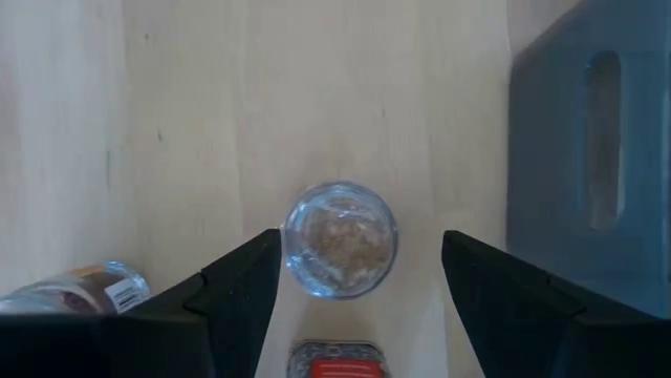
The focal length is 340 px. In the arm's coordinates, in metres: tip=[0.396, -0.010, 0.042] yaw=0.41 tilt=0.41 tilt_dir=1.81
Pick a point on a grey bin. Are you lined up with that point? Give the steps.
Grey bin: at (590, 121)
Spot straight below the gripper: (347, 231)
Gap right in the picture ≈ 0.081 m
Gap up in the picture ≈ 0.042 m
Picture right, in the arm's axes = (cos(yaw), sin(yaw)) = (cos(0.41), sin(0.41)) = (0.917, 0.399)
Picture up, in the arm's axes = (-sin(yaw), cos(yaw)) = (-0.399, 0.917)
Move = gap right × picture right + gap up × picture up = 0.081 × (0.917, 0.399) + 0.042 × (-0.399, 0.917) = (0.058, 0.071) m
Goal = tip + move = (0.396, -0.010) + (0.058, 0.071) = (0.454, 0.061) m
Distance to move = √(0.058² + 0.071²) = 0.092 m
Lined up (within 0.02 m)? 0.092 ≥ 0.02, so no
